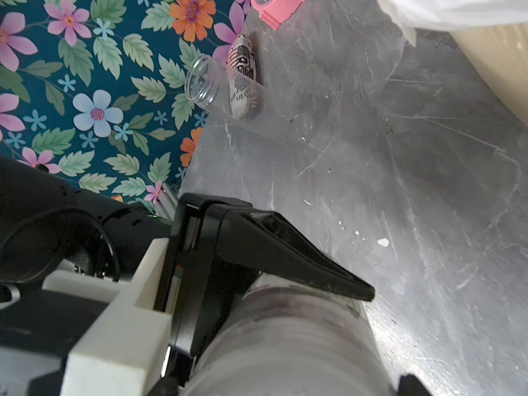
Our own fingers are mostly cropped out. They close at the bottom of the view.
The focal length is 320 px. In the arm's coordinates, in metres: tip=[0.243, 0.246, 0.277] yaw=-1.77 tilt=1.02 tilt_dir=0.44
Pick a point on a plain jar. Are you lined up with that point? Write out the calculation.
Plain jar: at (216, 87)
Where the gripper would land if it went straight down: (494, 345)
Error right in the picture ≈ -0.193 m
Error up in the picture ≈ 0.251 m
Picture right, in the arm's axes = (cos(yaw), sin(yaw)) = (cos(-1.77), sin(-1.77)) = (-0.198, -0.980)
Picture up, in the arm's axes = (-sin(yaw), cos(yaw)) = (0.980, -0.198)
Move = error right × picture right + error up × picture up = -0.193 × (-0.198, -0.980) + 0.251 × (0.980, -0.198) = (0.284, 0.139) m
Goal = tip + move = (0.243, 0.246) + (0.284, 0.139) = (0.527, 0.385) m
Distance to move = √(0.284² + 0.139²) = 0.316 m
Lined up (within 0.02 m)? 0.316 ≥ 0.02, so no
